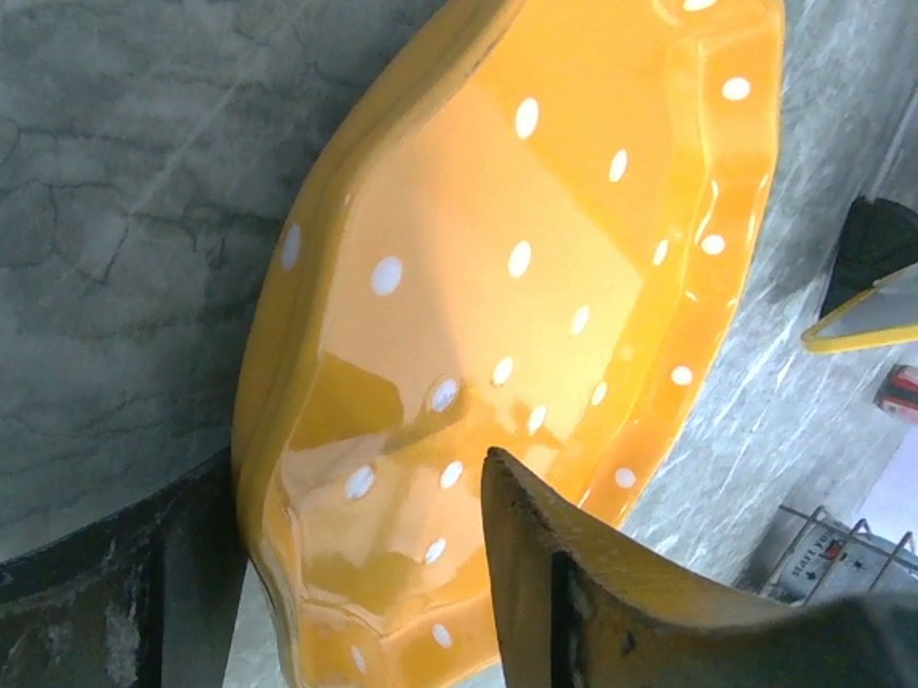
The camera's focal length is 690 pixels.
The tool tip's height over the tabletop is 0.019 metres.
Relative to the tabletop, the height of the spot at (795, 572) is 0.033 metres.
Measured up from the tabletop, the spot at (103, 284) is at 0.000 metres.
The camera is 0.112 metres above the tabletop.
